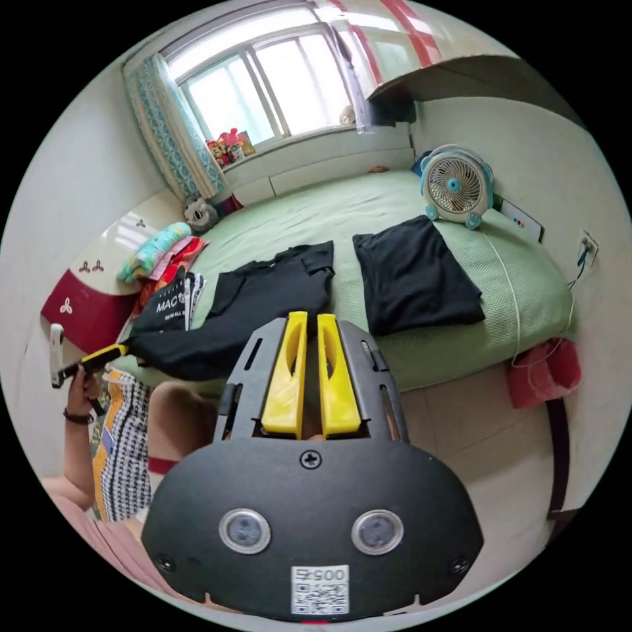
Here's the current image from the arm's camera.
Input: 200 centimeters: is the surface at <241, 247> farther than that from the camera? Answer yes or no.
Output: No.
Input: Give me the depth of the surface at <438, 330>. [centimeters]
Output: 32.2 centimeters.
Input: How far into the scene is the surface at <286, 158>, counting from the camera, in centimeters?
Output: 114.1 centimeters.
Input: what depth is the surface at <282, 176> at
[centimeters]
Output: 125.2 centimeters.
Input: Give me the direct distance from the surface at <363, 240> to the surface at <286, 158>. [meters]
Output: 1.316 meters.
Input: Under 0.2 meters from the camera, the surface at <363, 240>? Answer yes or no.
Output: No.
